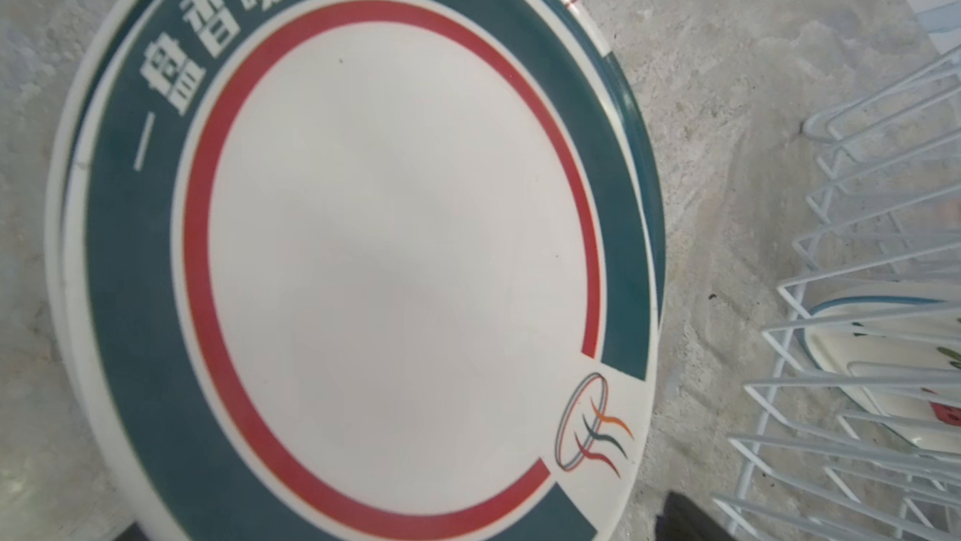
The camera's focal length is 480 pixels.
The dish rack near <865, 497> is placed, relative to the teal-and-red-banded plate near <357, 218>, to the right in this shot.
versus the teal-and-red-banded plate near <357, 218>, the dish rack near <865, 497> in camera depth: farther
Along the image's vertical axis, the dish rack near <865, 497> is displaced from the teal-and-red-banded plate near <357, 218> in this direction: down.
